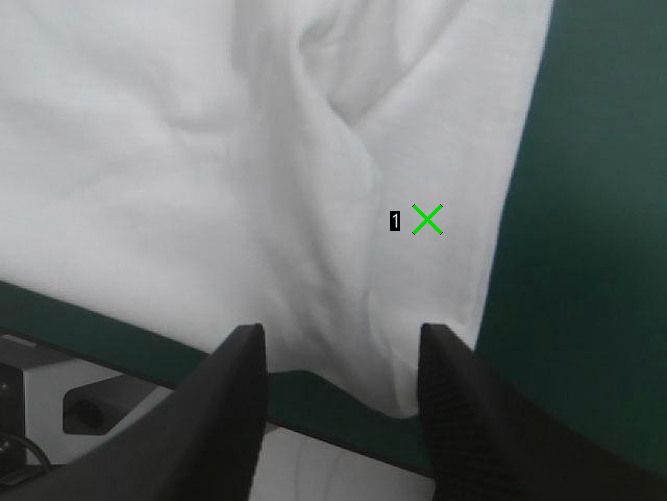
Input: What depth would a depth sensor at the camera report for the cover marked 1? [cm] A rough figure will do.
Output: 14
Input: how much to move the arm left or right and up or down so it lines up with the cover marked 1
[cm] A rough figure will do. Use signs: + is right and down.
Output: (2, -3)
